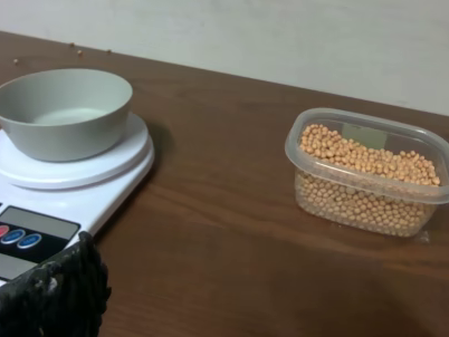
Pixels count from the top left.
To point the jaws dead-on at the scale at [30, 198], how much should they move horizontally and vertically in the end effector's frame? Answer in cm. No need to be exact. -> left 21 and down 10
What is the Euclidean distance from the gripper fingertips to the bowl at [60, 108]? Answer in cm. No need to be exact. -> 37
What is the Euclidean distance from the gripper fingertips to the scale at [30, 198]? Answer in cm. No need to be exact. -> 29
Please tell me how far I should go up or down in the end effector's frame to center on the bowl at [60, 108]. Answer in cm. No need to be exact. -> down 6
